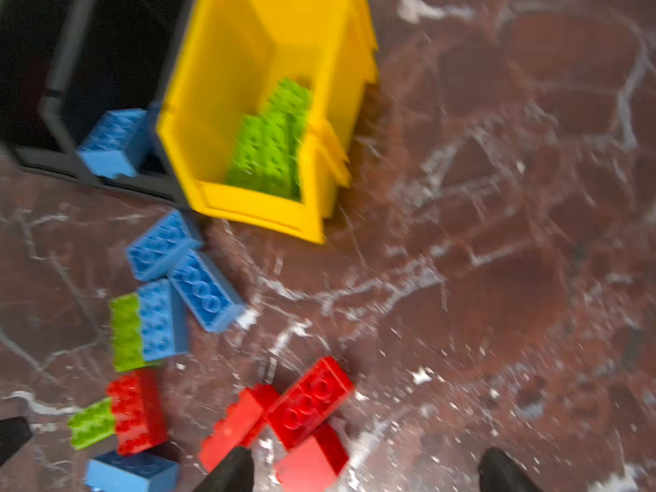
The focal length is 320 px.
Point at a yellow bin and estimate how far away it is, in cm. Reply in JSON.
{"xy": [256, 41], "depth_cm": 27.6}
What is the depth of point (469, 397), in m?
0.230
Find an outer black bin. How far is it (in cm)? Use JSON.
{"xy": [113, 66], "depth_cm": 28.8}
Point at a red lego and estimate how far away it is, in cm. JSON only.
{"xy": [141, 429], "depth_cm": 27.4}
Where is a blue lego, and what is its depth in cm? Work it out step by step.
Position in the image: (137, 478)
Edge pixels: (88, 463), (172, 490)
Span in pixels = √((172 - 88)² + (490 - 463)²) = 88 px
Real span ≈ 7.2 cm
Distance from the camera = focal length × real span / span in pixels = 320 × 7.2 / 88 = 26.2 cm
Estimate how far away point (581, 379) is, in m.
0.214
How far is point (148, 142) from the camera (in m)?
0.282
